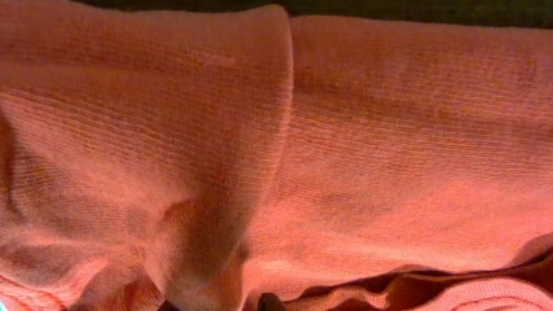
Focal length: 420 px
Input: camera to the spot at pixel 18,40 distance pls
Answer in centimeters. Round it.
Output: 5 cm.
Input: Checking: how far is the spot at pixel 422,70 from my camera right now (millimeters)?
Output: 68 mm.
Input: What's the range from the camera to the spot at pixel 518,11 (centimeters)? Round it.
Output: 10 cm.
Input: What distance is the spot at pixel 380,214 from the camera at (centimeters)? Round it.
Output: 8 cm.
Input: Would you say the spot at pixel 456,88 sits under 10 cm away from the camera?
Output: Yes.
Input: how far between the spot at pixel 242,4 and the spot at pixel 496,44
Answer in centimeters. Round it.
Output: 5 cm.
